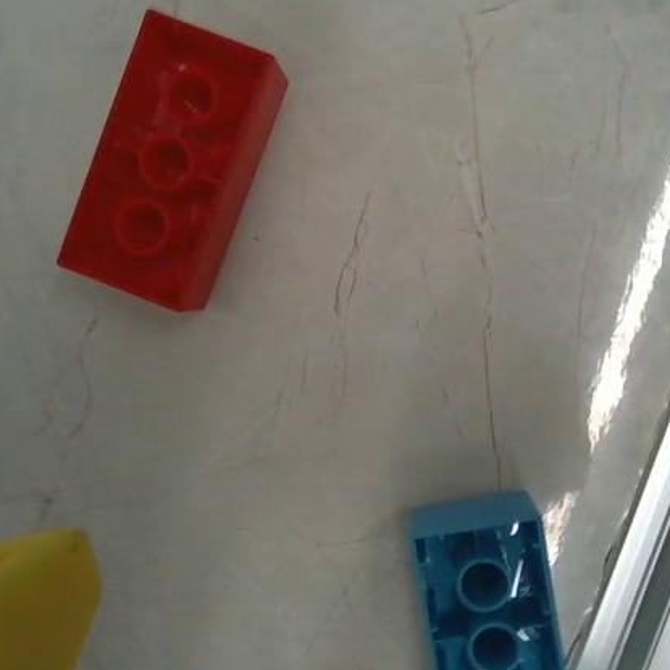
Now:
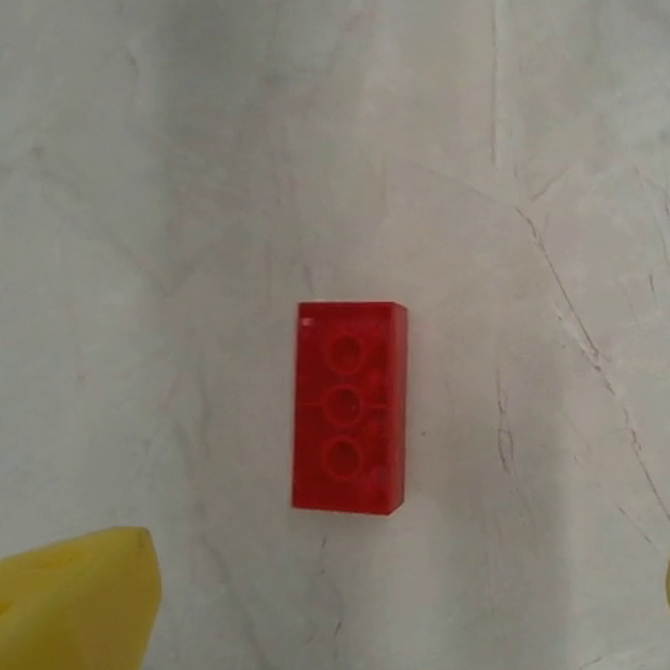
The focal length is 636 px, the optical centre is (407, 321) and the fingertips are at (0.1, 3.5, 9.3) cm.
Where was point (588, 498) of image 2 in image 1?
[415, 371]
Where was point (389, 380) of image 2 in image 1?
[234, 153]
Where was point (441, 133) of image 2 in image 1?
out of view
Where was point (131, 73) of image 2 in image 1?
out of view
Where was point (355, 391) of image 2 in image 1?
[188, 150]
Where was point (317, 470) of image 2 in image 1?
[104, 230]
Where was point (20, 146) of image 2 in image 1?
out of view
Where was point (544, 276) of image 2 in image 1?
[461, 109]
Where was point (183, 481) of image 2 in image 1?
out of view
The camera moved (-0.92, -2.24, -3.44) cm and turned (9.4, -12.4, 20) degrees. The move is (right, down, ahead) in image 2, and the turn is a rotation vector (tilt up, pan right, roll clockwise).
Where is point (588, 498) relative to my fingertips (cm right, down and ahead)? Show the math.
Match in image 1: (415, 371)
Lens distortion: small
Without the rotation = (415, 371) rotated by (-9.4, 12.4, -20) degrees = (591, 449)
Shift in y = 449 - 498 = -49 px
Pixels from centre = 449 - 321 = 128 px
Depth = (focal length · move down - pixels from centre · move ahead) / shift = (636 · (-2.24) - 128 · (-3.44)) / (-49) = (-1424.64 - (-440.32)) / (-49) = -984.32 / (-49) = 20.1 cm
Right of the camera = (x - centre x) · depth / focal length = (588 - 407) · 20.1 / 636 = 5.7 cm
Down from the camera = (y - centre y) · depth / focal length = (498 - 321) · 20.1 / 636 = 5.6 cm
Offset = (right, down, depth) - fingertips = (5.7, 5.6, 20.1) - (0.1, 3.5, 9.3) = (5.6, 2.1, 10.8) cm
Between the fingers? no
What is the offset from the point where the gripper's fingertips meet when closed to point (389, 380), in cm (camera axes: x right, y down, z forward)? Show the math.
Match in image 1: (234, 153)
Lens distortion: small
Without the rotation = (234, 153) rotated by (-9.4, 12.4, -20) degrees = (349, 305)
Shift in y = 305 - 380 = -75 px
Pixels from centre = 305 - 321 = -16 px
Depth = (focal length · move down - pixels from centre · move ahead) / shift = (636 · (-2.24) - (-16) · (-3.44)) / (-75) = (-1424.64 - 55.04) / (-75) = -1479.68 / (-75) = 19.7 cm
Right of the camera = (x - centre x) · depth / focal length = (389 - 407) · 19.7 / 636 = -0.6 cm
Down from the camera = (y - centre y) · depth / focal length = (380 - 321) · 19.7 / 636 = 1.8 cm
Offset = (right, down, depth) - fingertips = (-0.6, 1.8, 19.7) - (0.1, 3.5, 9.3) = (-0.7, -1.7, 10.4) cm
Between the fingers? no
